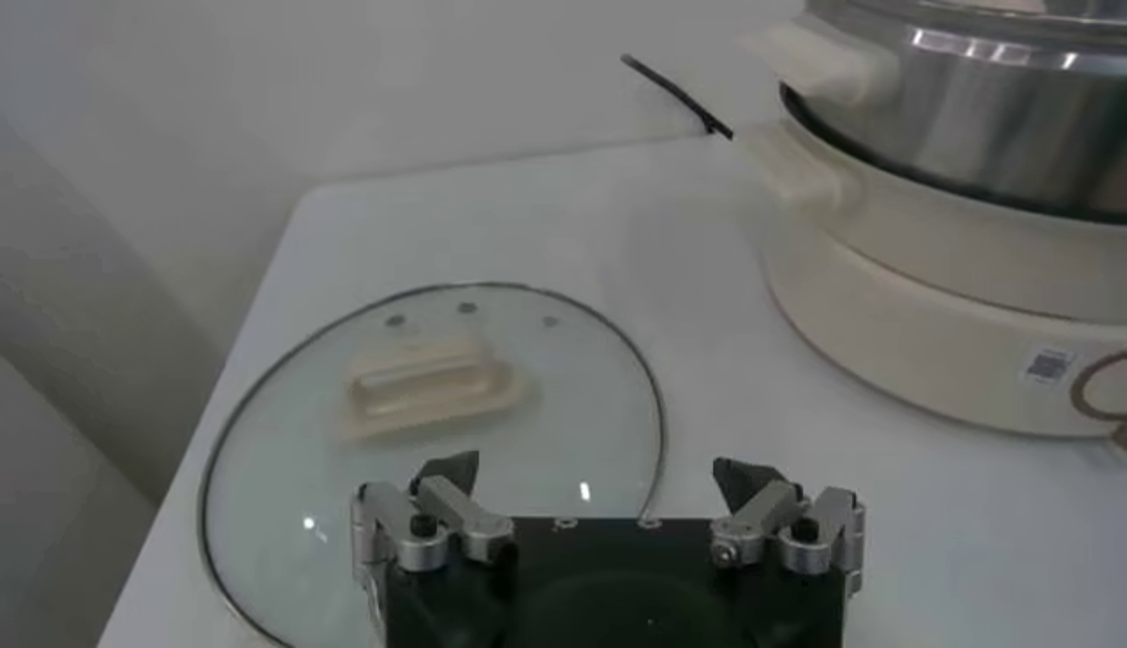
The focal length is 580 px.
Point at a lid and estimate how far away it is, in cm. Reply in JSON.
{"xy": [486, 367], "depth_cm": 34.3}
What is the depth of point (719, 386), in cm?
37.8
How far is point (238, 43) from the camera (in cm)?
52.0
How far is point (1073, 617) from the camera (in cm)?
26.2
